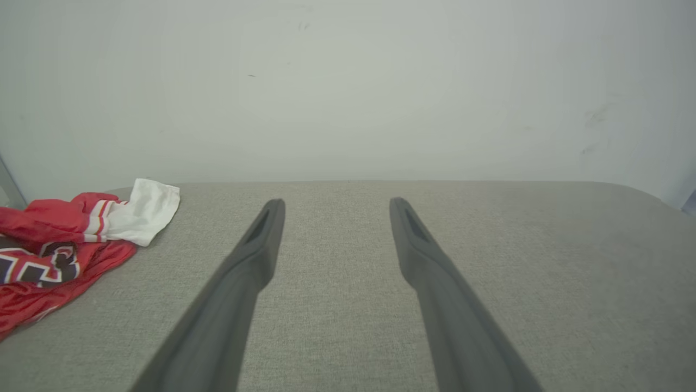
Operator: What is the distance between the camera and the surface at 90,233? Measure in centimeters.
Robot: 25.8 cm
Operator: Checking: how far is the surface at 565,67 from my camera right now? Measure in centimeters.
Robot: 57.5 cm
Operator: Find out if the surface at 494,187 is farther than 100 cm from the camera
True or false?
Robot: False
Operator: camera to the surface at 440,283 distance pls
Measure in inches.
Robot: 2.6 in
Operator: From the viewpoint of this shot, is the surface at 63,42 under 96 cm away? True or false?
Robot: True
